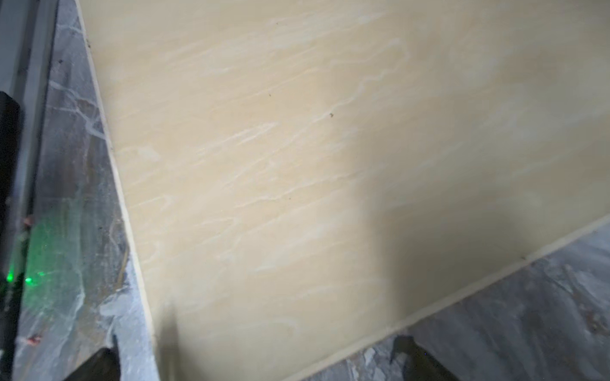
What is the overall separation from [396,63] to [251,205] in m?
0.110

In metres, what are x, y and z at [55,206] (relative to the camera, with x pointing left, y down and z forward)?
(0.126, 0.007, 0.128)

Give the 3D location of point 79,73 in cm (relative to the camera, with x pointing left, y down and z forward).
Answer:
(14.0, -6.7, 16.2)

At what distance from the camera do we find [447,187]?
0.144 m

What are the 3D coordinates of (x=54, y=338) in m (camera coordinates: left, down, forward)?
(0.107, 0.059, 0.106)

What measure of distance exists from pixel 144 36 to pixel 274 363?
18.9 centimetres

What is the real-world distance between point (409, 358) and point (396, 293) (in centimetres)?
3.1

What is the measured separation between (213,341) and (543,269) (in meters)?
0.137

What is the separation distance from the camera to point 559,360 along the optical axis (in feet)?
0.393

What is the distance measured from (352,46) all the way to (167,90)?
109 mm

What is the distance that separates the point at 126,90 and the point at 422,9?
0.181 meters

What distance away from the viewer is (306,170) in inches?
5.64

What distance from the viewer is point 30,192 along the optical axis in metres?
0.131

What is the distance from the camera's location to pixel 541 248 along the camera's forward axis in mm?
136

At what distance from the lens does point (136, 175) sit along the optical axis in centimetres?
13.6

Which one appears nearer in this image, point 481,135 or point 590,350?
point 590,350

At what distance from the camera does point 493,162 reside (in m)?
0.151

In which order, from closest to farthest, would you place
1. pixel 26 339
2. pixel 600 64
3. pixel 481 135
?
1. pixel 26 339
2. pixel 481 135
3. pixel 600 64

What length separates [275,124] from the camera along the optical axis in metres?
0.152

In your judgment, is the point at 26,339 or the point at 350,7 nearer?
the point at 26,339

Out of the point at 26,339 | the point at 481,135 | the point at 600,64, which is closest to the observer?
the point at 26,339

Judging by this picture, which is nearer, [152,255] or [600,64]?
[152,255]

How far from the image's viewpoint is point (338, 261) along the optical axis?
0.127 m
